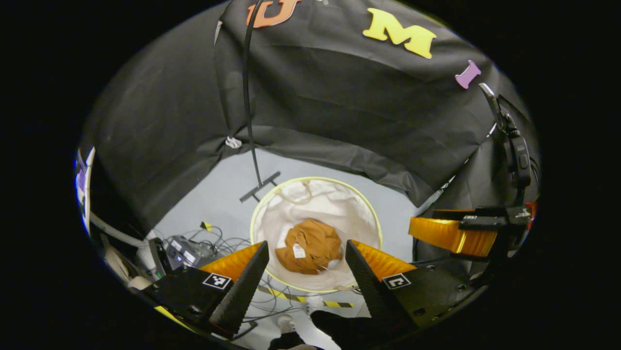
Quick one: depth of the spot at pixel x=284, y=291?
Seen from the camera, the spot at pixel x=284, y=291 lies at a depth of 22.8 in.
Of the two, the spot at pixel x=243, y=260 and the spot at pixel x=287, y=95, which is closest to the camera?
Of the spot at pixel x=243, y=260 and the spot at pixel x=287, y=95, the camera is closer to the spot at pixel x=243, y=260.
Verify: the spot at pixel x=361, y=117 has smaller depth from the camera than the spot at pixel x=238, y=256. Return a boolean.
false
